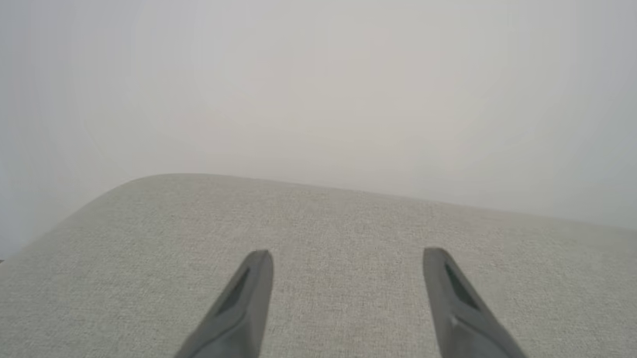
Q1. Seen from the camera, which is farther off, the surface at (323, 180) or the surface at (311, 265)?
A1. the surface at (323, 180)

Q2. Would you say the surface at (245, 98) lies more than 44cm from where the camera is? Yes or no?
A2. yes

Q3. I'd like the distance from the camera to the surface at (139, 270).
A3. 33.9cm

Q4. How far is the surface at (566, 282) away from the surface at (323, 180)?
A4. 47.3cm

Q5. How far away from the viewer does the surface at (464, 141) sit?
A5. 67.5cm

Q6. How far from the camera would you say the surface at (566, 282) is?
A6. 33.2cm

